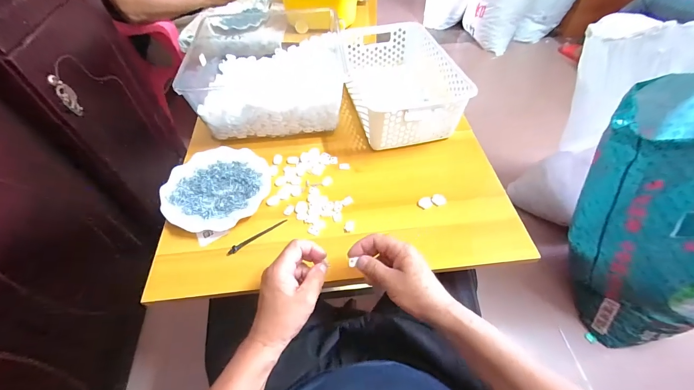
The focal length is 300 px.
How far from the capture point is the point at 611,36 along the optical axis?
73.3cm

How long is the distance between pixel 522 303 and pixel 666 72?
0.744 metres

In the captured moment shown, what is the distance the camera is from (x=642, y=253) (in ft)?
2.277

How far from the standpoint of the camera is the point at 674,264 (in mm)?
679

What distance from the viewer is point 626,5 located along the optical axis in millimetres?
1459

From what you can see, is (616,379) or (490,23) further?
(490,23)

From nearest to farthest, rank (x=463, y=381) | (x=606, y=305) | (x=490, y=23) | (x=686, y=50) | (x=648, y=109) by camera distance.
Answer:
(x=463, y=381)
(x=686, y=50)
(x=648, y=109)
(x=606, y=305)
(x=490, y=23)

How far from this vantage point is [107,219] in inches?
30.14

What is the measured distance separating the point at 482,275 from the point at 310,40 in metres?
0.994

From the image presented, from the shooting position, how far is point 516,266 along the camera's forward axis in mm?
1042

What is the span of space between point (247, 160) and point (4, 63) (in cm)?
44.7

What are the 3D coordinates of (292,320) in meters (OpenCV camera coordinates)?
(-0.062, 0.143, 0.346)

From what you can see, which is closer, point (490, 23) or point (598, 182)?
point (598, 182)

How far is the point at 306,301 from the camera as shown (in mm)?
352

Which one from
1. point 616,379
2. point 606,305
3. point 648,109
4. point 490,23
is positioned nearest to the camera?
point 648,109

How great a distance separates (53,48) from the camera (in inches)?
24.78

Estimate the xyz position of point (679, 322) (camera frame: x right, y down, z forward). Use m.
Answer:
(0.800, 0.308, 0.730)

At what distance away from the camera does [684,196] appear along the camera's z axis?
0.603m

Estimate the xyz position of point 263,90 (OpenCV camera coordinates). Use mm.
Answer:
(-182, -228, 663)

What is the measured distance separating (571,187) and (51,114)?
132.3 centimetres

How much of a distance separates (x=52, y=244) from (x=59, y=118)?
264mm

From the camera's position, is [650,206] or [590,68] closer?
[650,206]

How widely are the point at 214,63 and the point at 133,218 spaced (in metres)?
0.481
